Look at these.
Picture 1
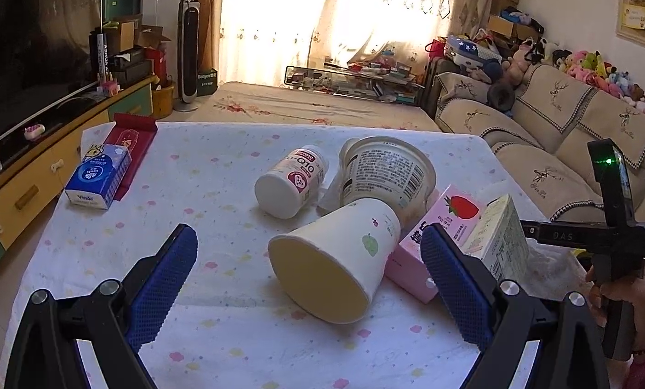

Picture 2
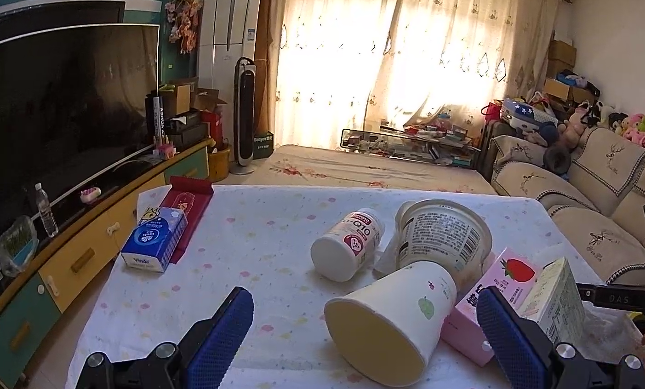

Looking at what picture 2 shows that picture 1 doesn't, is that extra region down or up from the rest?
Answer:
up
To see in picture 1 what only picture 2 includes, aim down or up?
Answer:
up
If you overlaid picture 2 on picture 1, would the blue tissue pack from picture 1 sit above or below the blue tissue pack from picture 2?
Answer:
above
